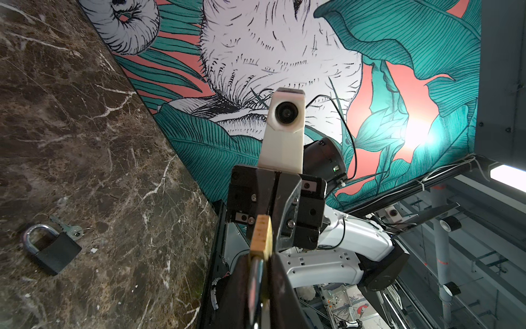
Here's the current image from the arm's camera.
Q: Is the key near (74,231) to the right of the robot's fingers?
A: no
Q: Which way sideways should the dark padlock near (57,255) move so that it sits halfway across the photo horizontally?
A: right
